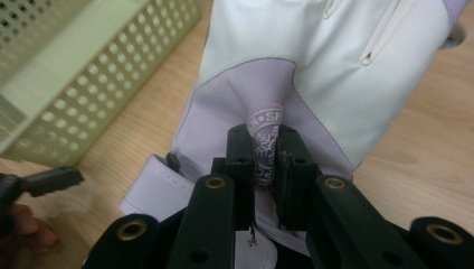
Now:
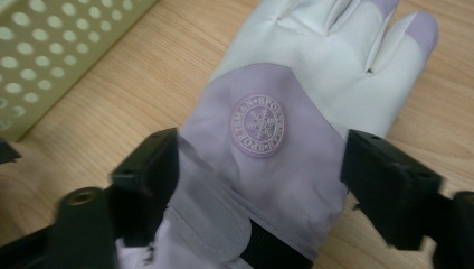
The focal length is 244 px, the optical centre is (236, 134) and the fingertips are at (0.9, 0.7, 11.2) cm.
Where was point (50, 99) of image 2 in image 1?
[95, 134]
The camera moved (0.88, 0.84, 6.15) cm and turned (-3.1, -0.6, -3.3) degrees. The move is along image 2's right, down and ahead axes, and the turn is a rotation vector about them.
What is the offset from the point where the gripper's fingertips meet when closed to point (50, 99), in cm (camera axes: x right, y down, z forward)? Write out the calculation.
In image 1: (95, 134)
Lens distortion: small
Corrected for the turn = (95, 134) rotated by (3.1, 0.6, 3.3) degrees = (99, 113)
Disparity in x = 99 − 50 = 49 px
Pixels from centre = 99 − 236 = -137 px
Depth = (focal length × move right − pixels from centre × move ahead) ÷ disparity = (244 × 0.88 − (-137) × 6.15) ÷ 49 = (214.72 − (-842.55)) ÷ 49 = 1057.27 ÷ 49 = 21.6 cm
Right of the camera = (x − centre x) × depth ÷ focal length = (50 − 236) × 21.6 ÷ 244 = -16.5 cm
Down from the camera = (y − centre y) × depth ÷ focal length = (99 − 134) × 21.6 ÷ 244 = -3.1 cm
From the fingertips = (right, down, depth) − fingertips = (-16.5, -3.1, 21.6) − (0.9, 0.7, 11.2) = (-17.4, -3.8, 10.4) cm
Between the fingers? no
